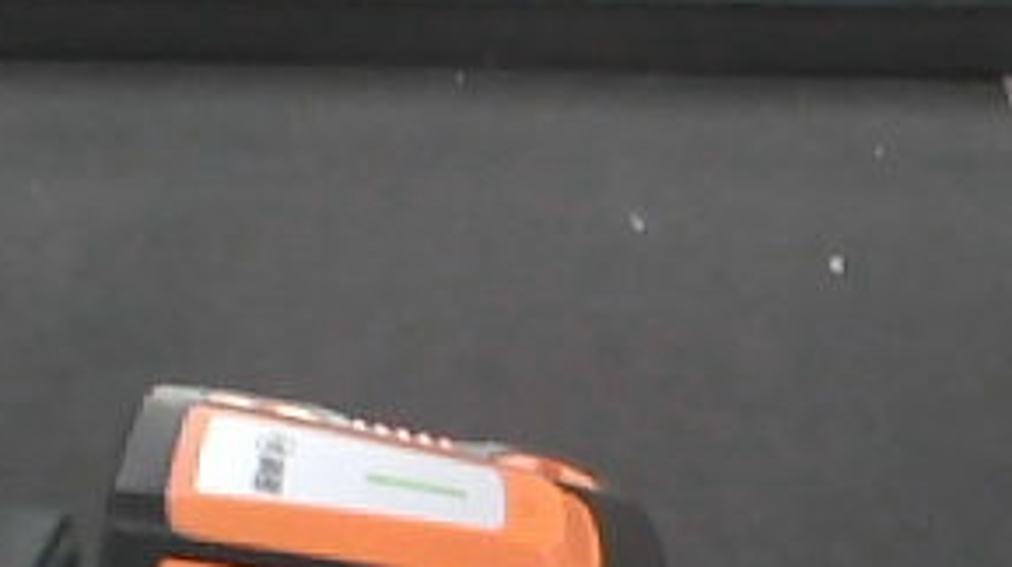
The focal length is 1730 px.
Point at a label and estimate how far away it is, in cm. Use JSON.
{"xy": [246, 460], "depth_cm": 30.8}
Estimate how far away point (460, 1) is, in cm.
93.8
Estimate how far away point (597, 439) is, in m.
0.63
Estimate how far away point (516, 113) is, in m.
0.90
